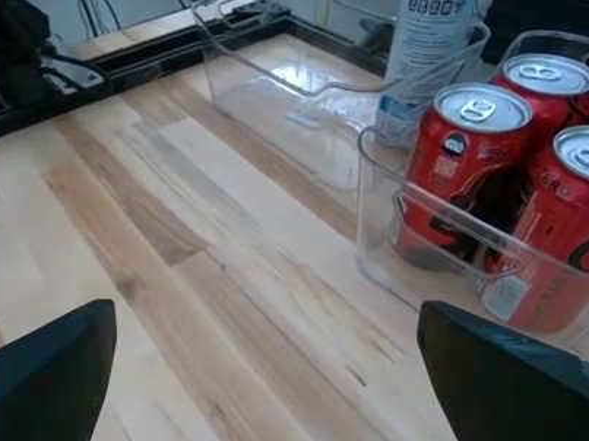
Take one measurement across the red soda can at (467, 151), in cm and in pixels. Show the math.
Actual size ≈ 12.6 cm
Endpoints: (432, 269), (487, 86)
Size in the image = √((487 − 432)² + (269 − 86)²) = 191 px
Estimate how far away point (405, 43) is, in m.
0.396
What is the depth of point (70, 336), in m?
0.083
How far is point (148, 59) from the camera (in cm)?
63.0
